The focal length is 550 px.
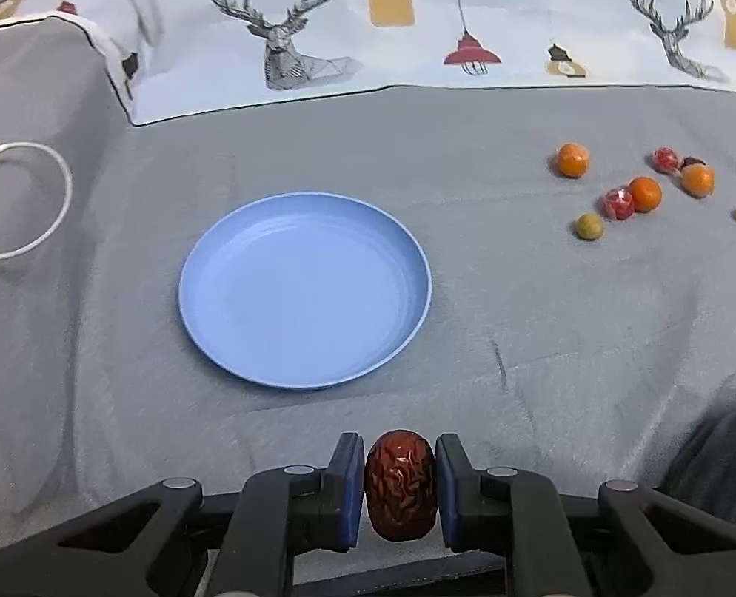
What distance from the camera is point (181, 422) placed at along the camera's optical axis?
14.59 inches

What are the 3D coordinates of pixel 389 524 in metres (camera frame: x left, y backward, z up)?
(-0.005, -0.123, -0.053)

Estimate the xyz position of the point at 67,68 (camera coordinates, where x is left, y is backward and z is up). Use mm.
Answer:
(293, -441, 222)

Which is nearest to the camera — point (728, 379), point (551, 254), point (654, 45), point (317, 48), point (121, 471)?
point (121, 471)

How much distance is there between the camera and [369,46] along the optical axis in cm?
66.9

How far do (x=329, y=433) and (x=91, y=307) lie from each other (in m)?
0.23

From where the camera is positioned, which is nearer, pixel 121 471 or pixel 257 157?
pixel 121 471

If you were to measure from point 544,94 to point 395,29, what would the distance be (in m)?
0.21

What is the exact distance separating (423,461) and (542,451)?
0.26m

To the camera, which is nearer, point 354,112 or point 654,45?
point 354,112

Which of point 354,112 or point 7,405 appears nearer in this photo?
point 7,405

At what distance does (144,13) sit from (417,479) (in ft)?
2.23

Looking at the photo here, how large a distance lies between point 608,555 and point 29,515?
0.997 ft

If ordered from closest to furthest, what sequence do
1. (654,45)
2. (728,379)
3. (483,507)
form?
1. (483,507)
2. (728,379)
3. (654,45)

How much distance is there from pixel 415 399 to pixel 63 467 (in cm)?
25.1

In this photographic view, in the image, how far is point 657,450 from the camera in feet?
1.15

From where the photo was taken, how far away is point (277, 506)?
0.282ft

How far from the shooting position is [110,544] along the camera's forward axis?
0.253 ft

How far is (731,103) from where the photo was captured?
0.67 metres

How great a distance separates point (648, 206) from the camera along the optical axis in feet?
1.67

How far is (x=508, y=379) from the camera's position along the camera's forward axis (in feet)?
1.29

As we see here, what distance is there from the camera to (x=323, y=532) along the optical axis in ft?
0.31

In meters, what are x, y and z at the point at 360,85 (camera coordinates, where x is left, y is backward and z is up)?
(0.012, -0.641, 0.261)
